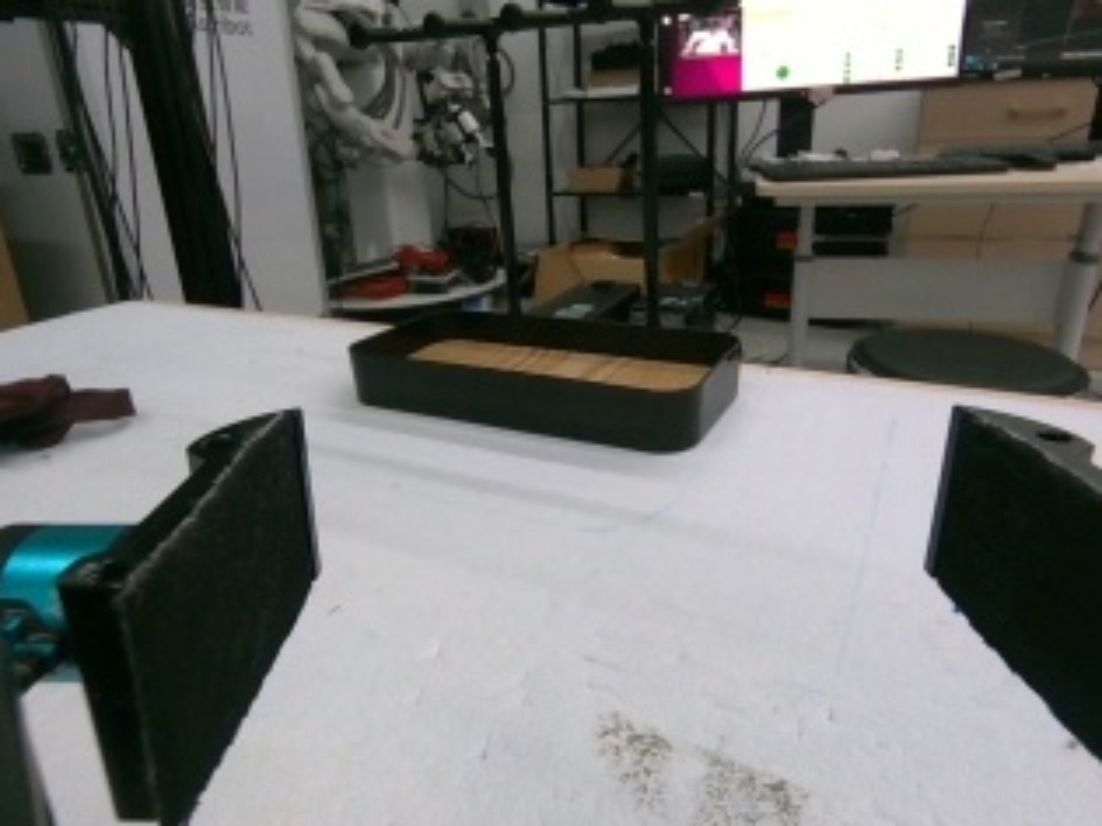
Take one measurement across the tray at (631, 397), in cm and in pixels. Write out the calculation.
True span: about 20.0 cm
Edge pixels: (350, 360), (733, 396)
Span in the image = sqrt((733 - 350)^2 + (396 - 360)^2) = 385 px
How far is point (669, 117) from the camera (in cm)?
310.8
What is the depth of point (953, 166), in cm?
138.5
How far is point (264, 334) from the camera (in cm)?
56.9
